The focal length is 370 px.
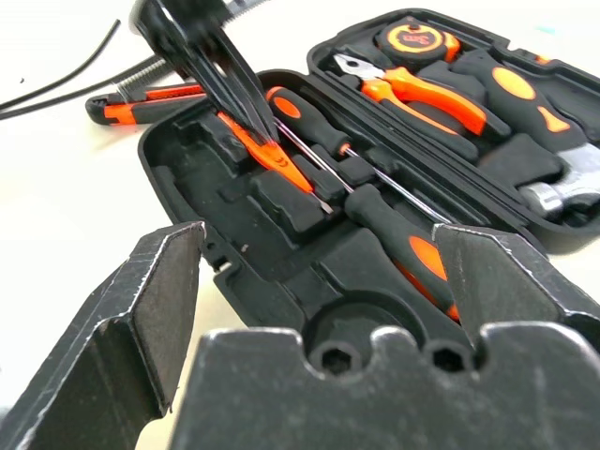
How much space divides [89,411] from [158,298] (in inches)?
0.79

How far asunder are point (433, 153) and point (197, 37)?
15.3cm

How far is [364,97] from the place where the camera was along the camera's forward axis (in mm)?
263

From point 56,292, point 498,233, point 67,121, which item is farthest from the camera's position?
point 67,121

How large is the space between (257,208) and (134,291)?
0.595 ft

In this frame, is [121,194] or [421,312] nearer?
[421,312]

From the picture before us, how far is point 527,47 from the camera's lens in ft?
1.02

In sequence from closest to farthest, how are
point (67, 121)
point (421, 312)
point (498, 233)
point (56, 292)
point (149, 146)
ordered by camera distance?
point (498, 233) → point (421, 312) → point (56, 292) → point (149, 146) → point (67, 121)

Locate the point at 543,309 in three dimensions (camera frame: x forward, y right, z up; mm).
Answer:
(61, 41, -14)

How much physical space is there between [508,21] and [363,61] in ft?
0.51

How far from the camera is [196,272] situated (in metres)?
0.10

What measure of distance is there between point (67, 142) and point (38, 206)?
69 millimetres

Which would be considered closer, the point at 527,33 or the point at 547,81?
the point at 547,81

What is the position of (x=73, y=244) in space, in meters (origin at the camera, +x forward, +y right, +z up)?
(0.242, -0.146, -0.014)

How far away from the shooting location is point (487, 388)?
4.3 centimetres

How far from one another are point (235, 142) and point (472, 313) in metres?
0.21

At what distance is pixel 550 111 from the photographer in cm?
24.1

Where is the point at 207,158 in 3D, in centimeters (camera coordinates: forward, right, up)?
(27.2, -6.5, 4.7)

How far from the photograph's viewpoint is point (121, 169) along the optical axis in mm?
280

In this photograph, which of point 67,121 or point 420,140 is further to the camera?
point 67,121

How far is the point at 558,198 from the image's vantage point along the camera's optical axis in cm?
20.6

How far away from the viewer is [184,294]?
82mm

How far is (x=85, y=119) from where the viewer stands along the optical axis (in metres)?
0.32
